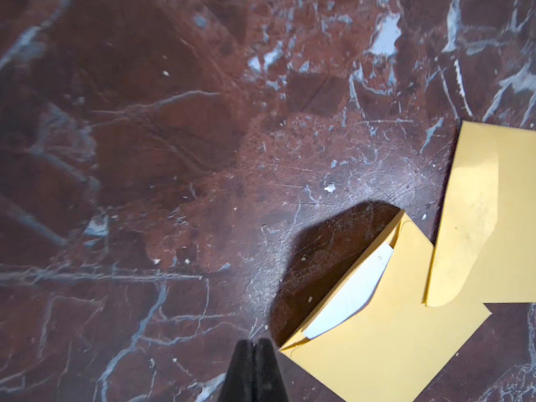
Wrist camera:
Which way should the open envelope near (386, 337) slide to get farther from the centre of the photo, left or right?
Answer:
Right.
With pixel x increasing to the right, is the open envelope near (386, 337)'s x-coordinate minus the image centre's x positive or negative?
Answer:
Positive.
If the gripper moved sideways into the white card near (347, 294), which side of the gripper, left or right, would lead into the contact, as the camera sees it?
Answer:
Right.
